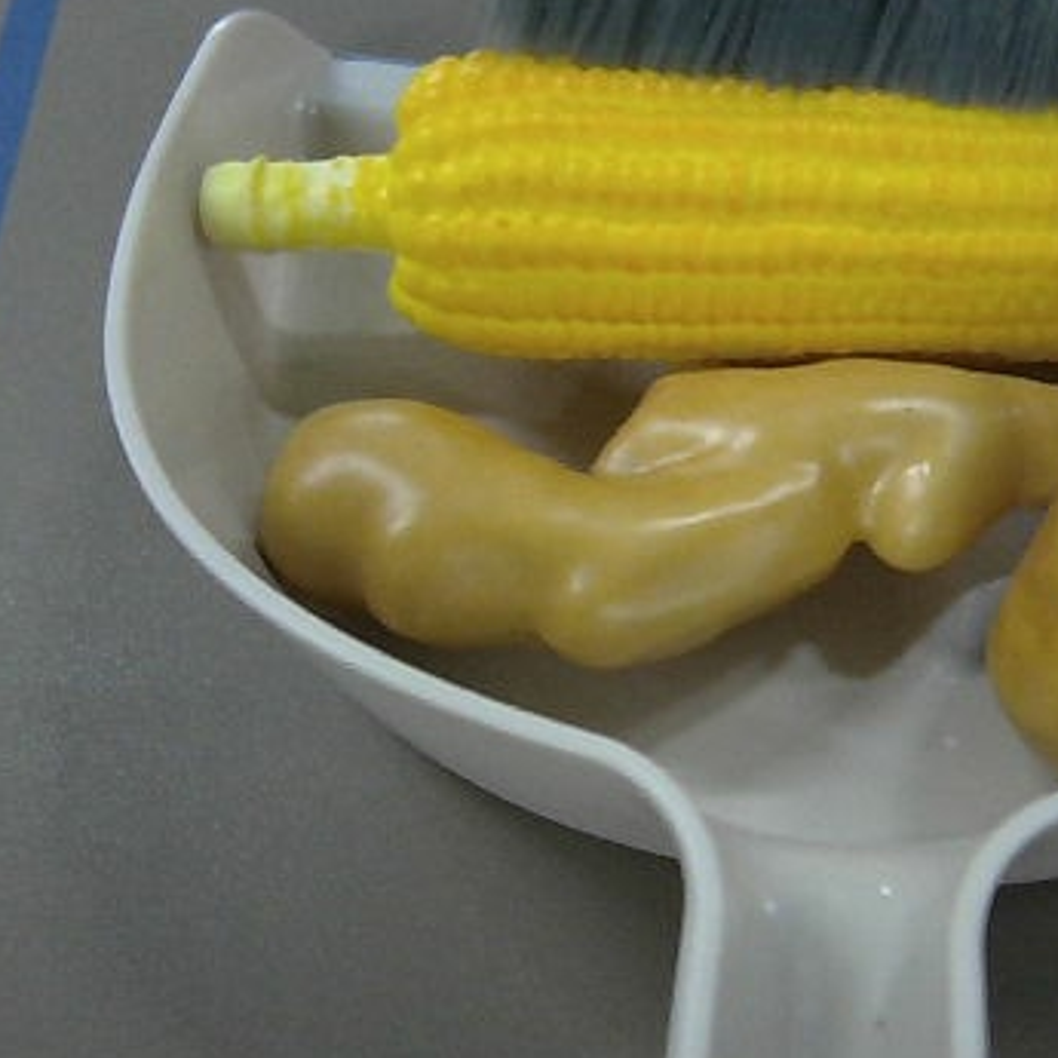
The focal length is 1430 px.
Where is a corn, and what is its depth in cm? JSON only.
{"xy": [565, 213], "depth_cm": 21.2}
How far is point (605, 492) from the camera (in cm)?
20.6
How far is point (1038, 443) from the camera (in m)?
0.21
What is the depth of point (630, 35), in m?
0.22
